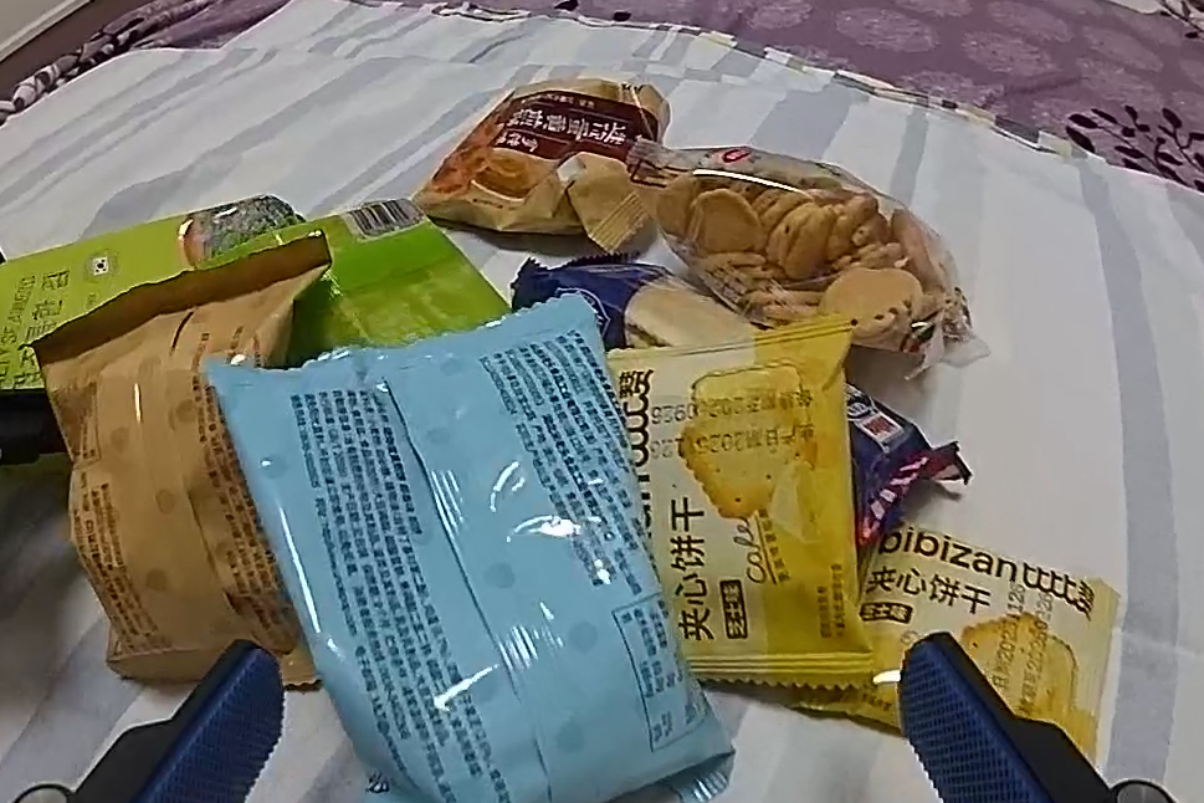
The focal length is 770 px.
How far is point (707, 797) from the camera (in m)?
0.139
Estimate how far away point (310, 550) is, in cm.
12.0
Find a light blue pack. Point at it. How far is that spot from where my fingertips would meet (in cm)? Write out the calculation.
Where the fingertips would meet: pixel (594, 636), depth ≈ 12.9 cm
Light blue pack: pixel (469, 563), depth ≈ 12.6 cm
Ahead = object depth - fingertip depth = 12.6 - 12.9 = -0.3 cm
Right of the fingertips ≈ -2.1 cm
Down from the fingertips ≈ -1.3 cm
Straight-line distance = √(ahead² + right² + down²) = √((-0.3)² + (-2.1)² + (-1.3)²) = 2.5 cm
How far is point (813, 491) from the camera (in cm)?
14.5
